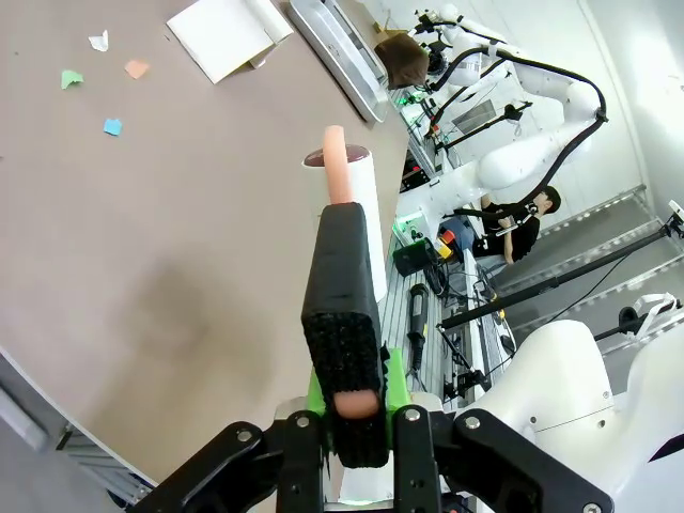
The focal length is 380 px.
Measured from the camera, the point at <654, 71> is eighty-nine inches away.
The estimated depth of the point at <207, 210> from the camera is twelve inches.
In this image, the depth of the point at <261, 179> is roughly sixteen inches.
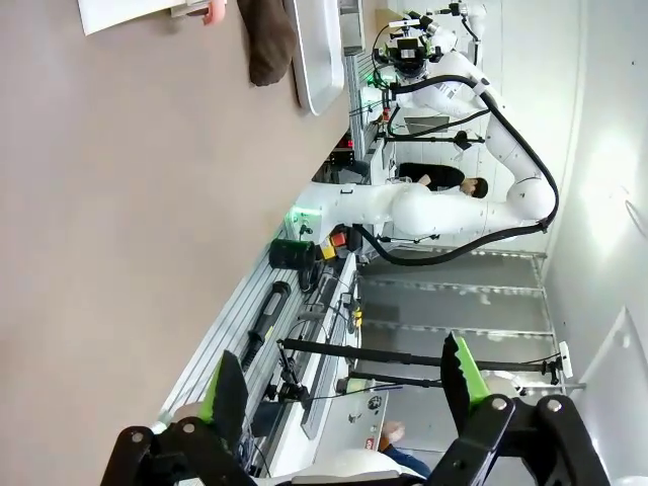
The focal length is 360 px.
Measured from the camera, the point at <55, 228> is eight inches away.
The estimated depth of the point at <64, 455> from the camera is eight inches.
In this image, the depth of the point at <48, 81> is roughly seven inches.
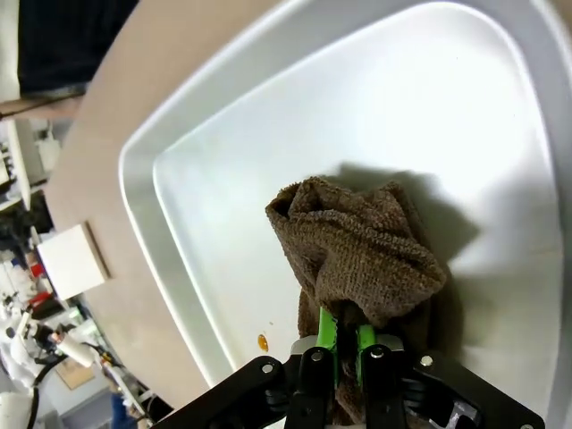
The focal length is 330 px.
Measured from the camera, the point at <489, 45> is three inches away.
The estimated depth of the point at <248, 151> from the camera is seven inches.
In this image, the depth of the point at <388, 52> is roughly four inches.
